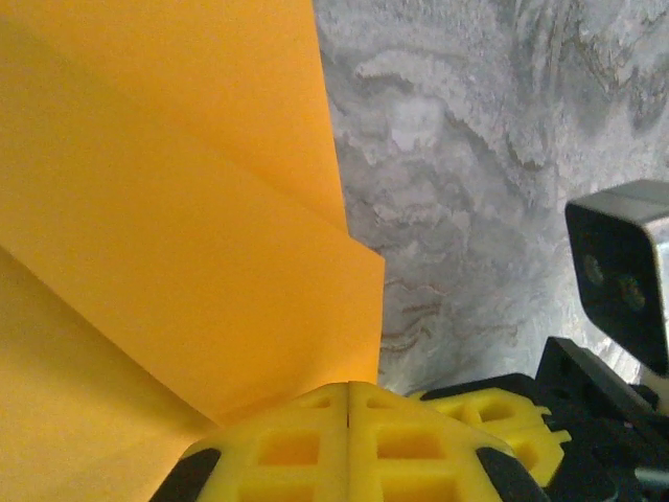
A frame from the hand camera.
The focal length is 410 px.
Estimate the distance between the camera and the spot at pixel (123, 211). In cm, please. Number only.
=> 6.7
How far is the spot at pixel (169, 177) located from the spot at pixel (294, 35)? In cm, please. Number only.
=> 4.1
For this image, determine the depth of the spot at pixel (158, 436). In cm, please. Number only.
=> 8.2
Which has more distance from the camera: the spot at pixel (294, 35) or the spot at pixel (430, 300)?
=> spot at pixel (430, 300)
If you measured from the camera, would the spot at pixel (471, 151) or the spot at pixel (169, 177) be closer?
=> spot at pixel (169, 177)
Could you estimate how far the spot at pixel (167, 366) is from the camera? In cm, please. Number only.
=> 7.8
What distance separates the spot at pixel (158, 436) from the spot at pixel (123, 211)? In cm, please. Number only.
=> 4.7
